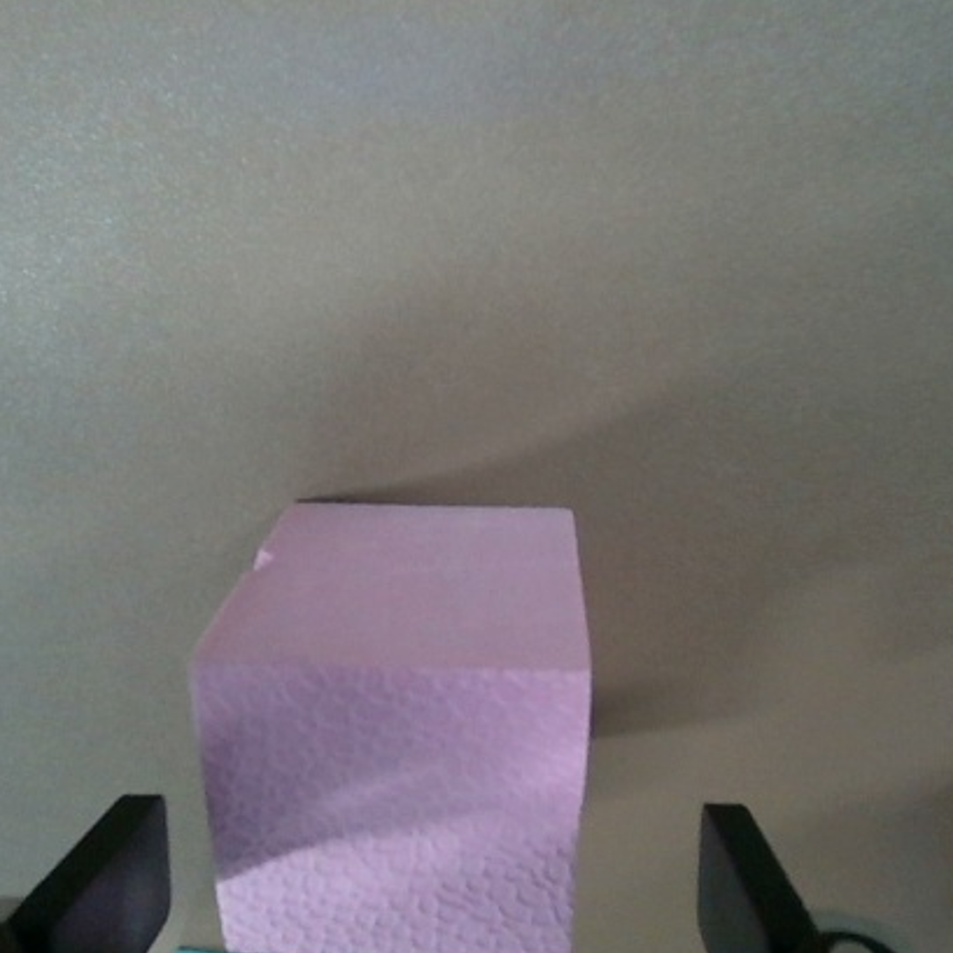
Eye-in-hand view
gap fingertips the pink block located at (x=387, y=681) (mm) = 49
